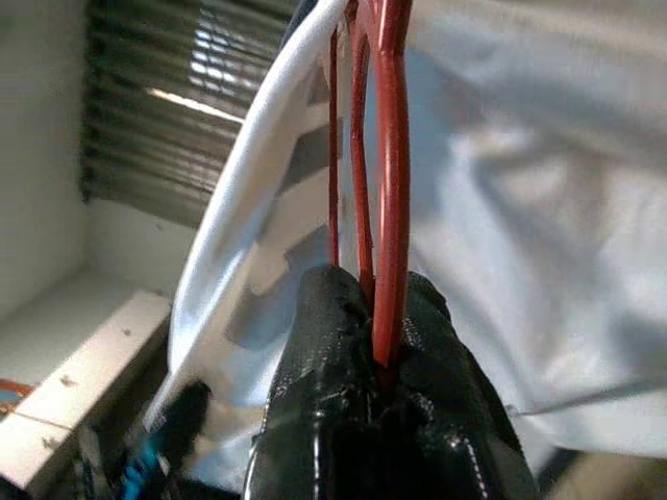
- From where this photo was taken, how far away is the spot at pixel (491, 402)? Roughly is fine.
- 0.06 metres
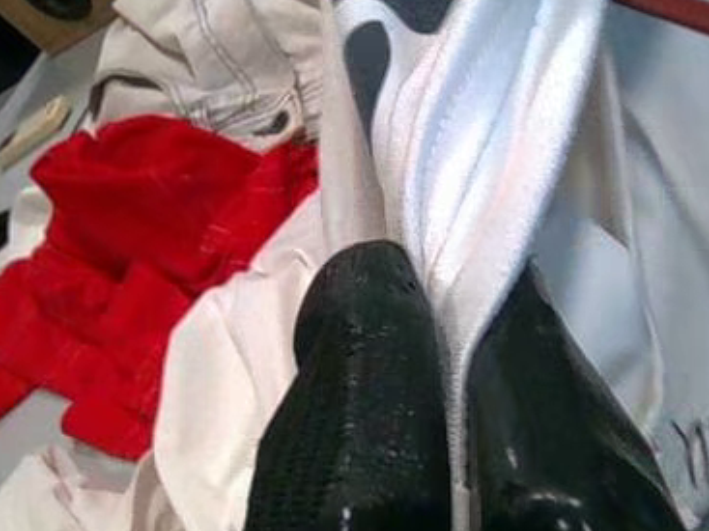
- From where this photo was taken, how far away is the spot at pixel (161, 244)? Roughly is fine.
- 0.48 metres
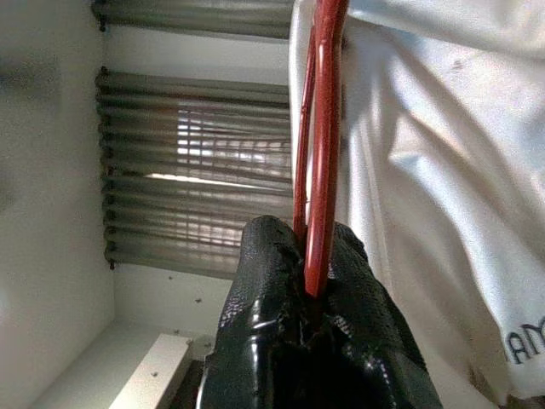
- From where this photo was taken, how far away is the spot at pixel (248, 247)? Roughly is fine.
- 0.07 metres
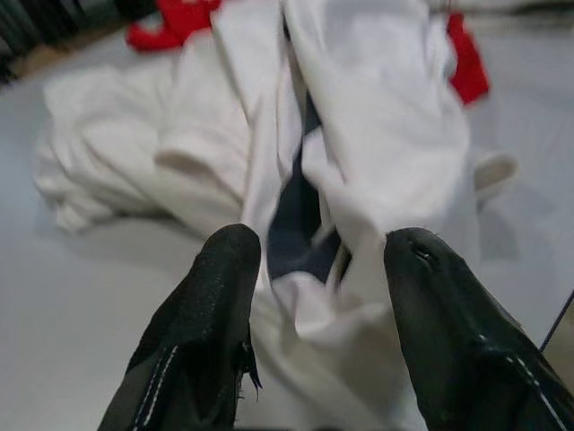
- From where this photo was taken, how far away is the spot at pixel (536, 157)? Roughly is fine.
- 0.22 metres
